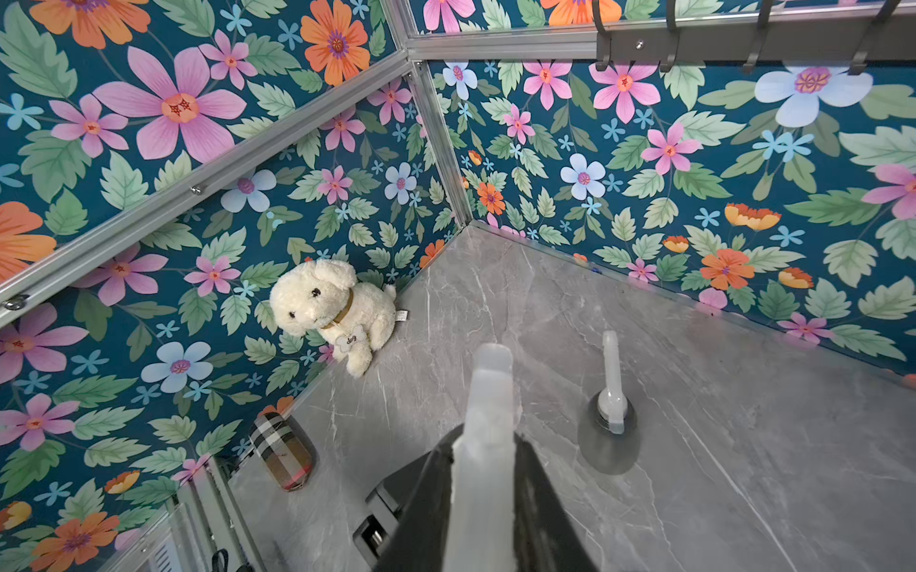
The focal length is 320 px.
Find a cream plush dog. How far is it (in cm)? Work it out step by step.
Location: (319, 299)
Opposite edges: (285, 274), (387, 340)
Size in the image = sqrt((387 - 285)^2 + (340 - 274)^2) = 121 px
Real size: about 22.4 cm
Depth = focal length * real size / size in the image = 320 * 22.4 / 121 = 59.2 cm
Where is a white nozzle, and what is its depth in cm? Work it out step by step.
Location: (612, 402)
Opposite edges: (612, 331), (612, 432)
Size in the image = 432 - 331 = 101 px
Real size: about 10.6 cm
Depth = focal length * real size / size in the image = 320 * 10.6 / 101 = 33.6 cm
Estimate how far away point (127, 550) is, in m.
0.551
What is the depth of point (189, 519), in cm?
55.9
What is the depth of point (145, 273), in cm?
45.9
